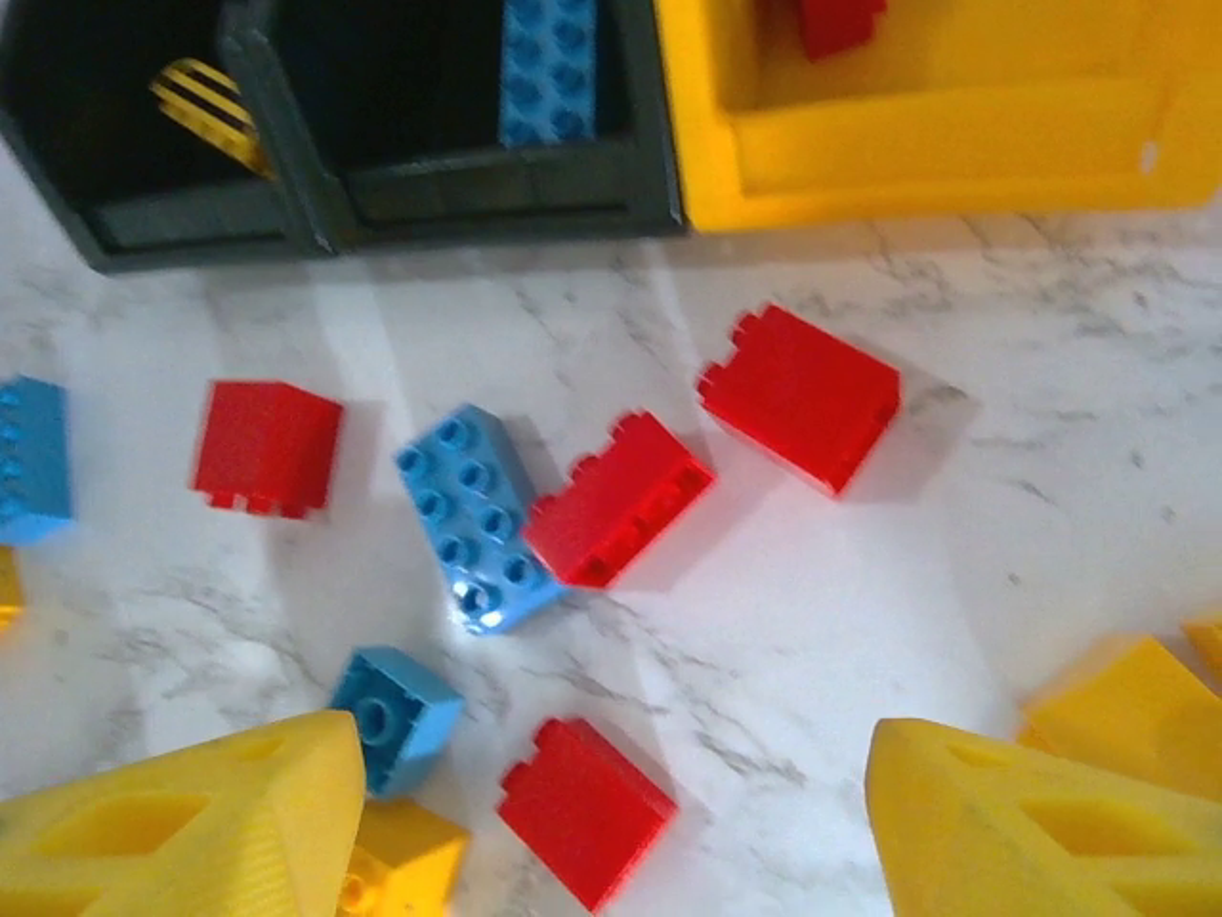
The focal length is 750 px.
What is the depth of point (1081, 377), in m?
0.19
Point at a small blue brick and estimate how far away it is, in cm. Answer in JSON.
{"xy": [405, 707], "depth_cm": 21.9}
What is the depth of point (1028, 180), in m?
0.17
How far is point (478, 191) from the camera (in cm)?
22.0
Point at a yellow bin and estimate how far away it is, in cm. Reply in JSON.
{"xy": [978, 104], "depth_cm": 16.8}
